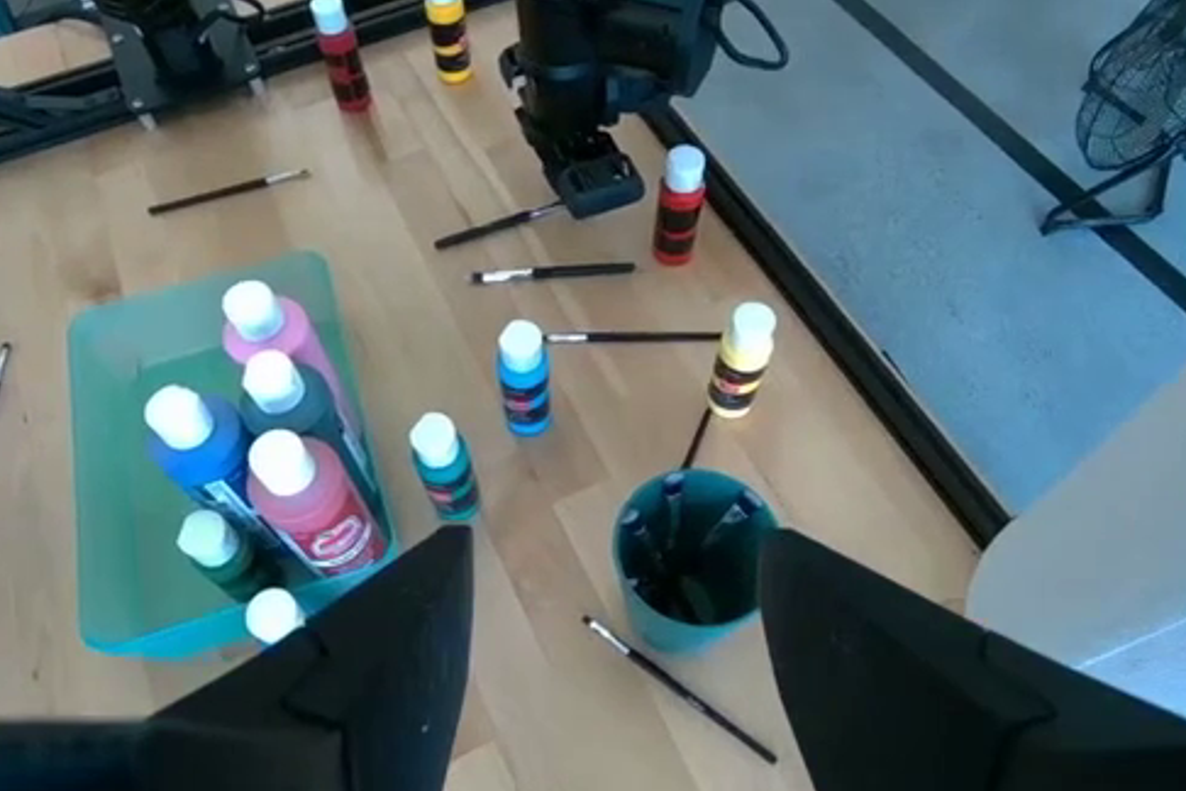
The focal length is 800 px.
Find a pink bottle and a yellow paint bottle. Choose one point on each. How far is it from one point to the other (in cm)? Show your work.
Pink bottle: pixel (306, 501), depth ≈ 39.8 cm
Yellow paint bottle: pixel (745, 347), depth ≈ 50.3 cm
Gap in the image plane ≈ 26.2 cm
Depth gap = 50.3 - 39.8 = 10.5 cm
Straight-line distance = √(gap in the image plane² + depth gap²) = √(26.2² + 10.5²) = 28.2 cm
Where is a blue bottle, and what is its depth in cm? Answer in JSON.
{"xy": [523, 357], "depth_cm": 49.4}
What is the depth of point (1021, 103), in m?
1.918
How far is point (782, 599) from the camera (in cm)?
9.9
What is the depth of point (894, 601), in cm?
8.2
